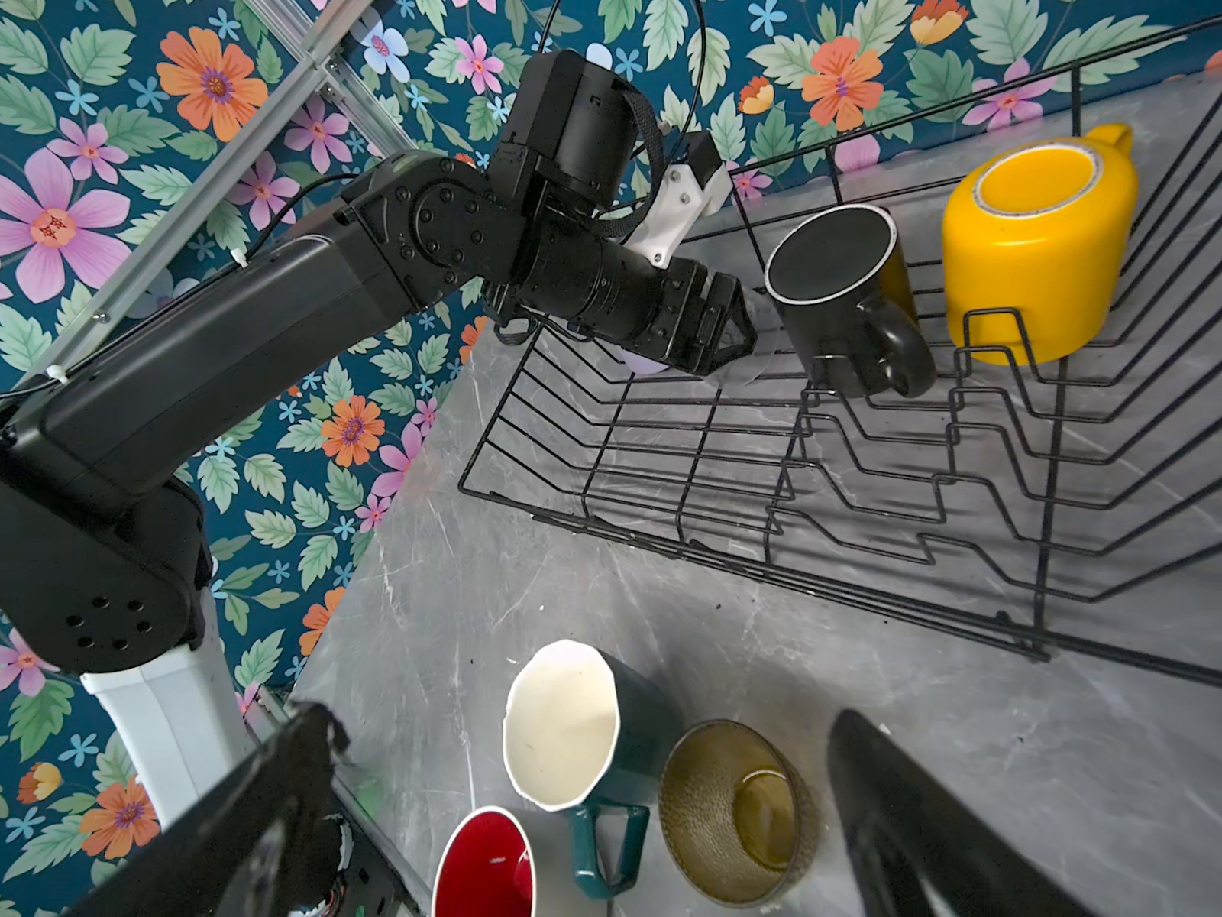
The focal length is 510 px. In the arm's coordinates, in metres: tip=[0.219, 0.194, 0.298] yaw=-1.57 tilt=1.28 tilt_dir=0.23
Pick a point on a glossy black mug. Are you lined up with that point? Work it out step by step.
Glossy black mug: at (835, 269)
Going straight down, the gripper lands at: (894, 865)
Offset right in the picture ≈ 0.096 m (measured parallel to the ground, though from here the point appears left of the landing spot)
Offset up in the picture ≈ 0.264 m
Picture right, in the arm's axes = (cos(yaw), sin(yaw)) = (cos(-1.57), sin(-1.57)) = (0.001, -1.000)
Picture up, in the arm's axes = (-sin(yaw), cos(yaw)) = (1.000, 0.001)
Move = offset right · picture right + offset up · picture up = 0.096 · (0.001, -1.000) + 0.264 · (1.000, 0.001) = (0.264, -0.096) m
New position = tip + move = (0.219, 0.194) + (0.264, -0.096) = (0.483, 0.098) m
Distance to move = √(0.264² + (-0.096)²) = 0.281 m
Lined up (within 0.02 m)? 0.281 ≥ 0.02, so no
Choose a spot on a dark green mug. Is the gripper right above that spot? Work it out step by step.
Dark green mug: at (591, 727)
Going straight down, the gripper lands at: (894, 865)
Offset right in the picture ≈ -0.147 m
Offset up in the picture ≈ 0.073 m
Picture right, in the arm's axes = (cos(yaw), sin(yaw)) = (cos(-1.57), sin(-1.57)) = (0.001, -1.000)
Picture up, in the arm's axes = (-sin(yaw), cos(yaw)) = (1.000, 0.001)
Move = offset right · picture right + offset up · picture up = -0.147 · (0.001, -1.000) + 0.073 · (1.000, 0.001) = (0.073, 0.147) m
New position = tip + move = (0.219, 0.194) + (0.073, 0.147) = (0.292, 0.341) m
Distance to move = √(0.073² + 0.147²) = 0.164 m
Lined up (within 0.02 m)? 0.164 ≥ 0.02, so no
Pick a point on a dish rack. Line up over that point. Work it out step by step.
Dish rack: at (1039, 510)
Going straight down, the gripper lands at: (894, 865)
Offset right in the picture ≈ 0.138 m
Offset up in the picture ≈ 0.148 m
Picture right, in the arm's axes = (cos(yaw), sin(yaw)) = (cos(-1.57), sin(-1.57)) = (0.001, -1.000)
Picture up, in the arm's axes = (-sin(yaw), cos(yaw)) = (1.000, 0.001)
Move = offset right · picture right + offset up · picture up = 0.138 · (0.001, -1.000) + 0.148 · (1.000, 0.001) = (0.148, -0.138) m
New position = tip + move = (0.219, 0.194) + (0.148, -0.138) = (0.367, 0.056) m
Distance to move = √(0.148² + (-0.138)²) = 0.202 m
Already lined up (within 0.02 m)? 0.202 ≥ 0.02, so no
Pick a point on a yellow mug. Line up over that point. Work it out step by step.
Yellow mug: at (1039, 215)
Going straight down, the gripper lands at: (894, 865)
Offset right in the picture ≈ 0.183 m
Offset up in the picture ≈ 0.227 m
Picture right, in the arm's axes = (cos(yaw), sin(yaw)) = (cos(-1.57), sin(-1.57)) = (0.001, -1.000)
Picture up, in the arm's axes = (-sin(yaw), cos(yaw)) = (1.000, 0.001)
Move = offset right · picture right + offset up · picture up = 0.183 · (0.001, -1.000) + 0.227 · (1.000, 0.001) = (0.227, -0.183) m
New position = tip + move = (0.219, 0.194) + (0.227, -0.183) = (0.446, 0.011) m
Distance to move = √(0.227² + (-0.183)²) = 0.292 m
Already lined up (within 0.02 m)? 0.292 ≥ 0.02, so no
